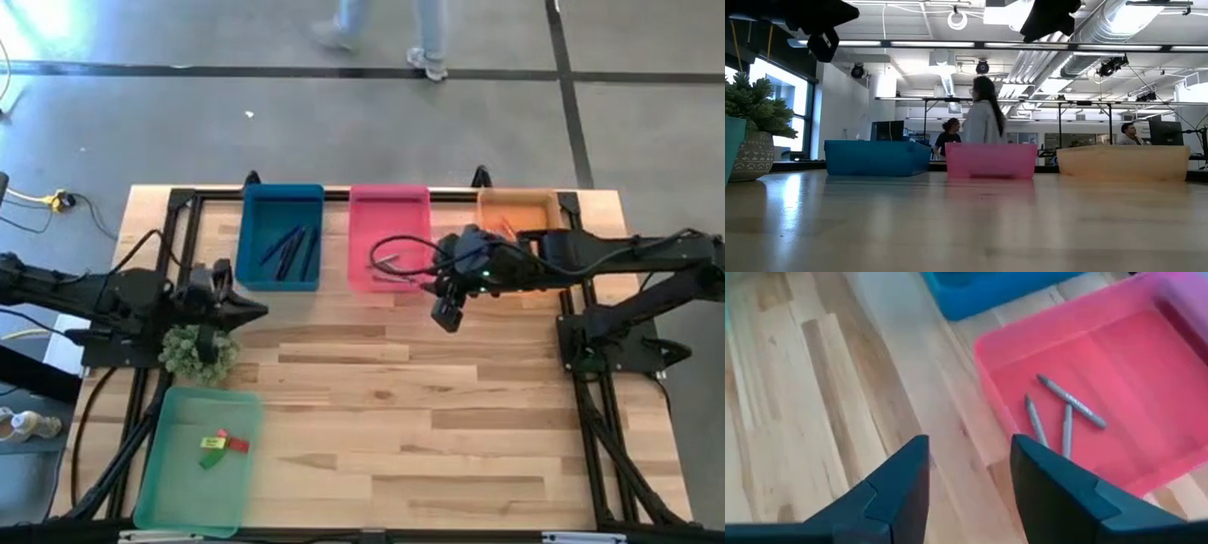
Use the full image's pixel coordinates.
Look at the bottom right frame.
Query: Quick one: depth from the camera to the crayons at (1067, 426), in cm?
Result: I'd estimate 36.8 cm.
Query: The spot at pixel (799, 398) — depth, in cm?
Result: Estimated at 37.5 cm.
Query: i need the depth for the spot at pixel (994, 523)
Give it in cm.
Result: Roughly 33.5 cm.
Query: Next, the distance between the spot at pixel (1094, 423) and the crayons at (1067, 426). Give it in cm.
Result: approx 3.0 cm
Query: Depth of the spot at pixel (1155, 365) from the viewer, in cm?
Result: Approximately 40.4 cm.
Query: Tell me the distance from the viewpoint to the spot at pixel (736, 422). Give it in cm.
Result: I'd say 36.2 cm.
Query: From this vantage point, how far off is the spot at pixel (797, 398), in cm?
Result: About 37.5 cm from the camera.
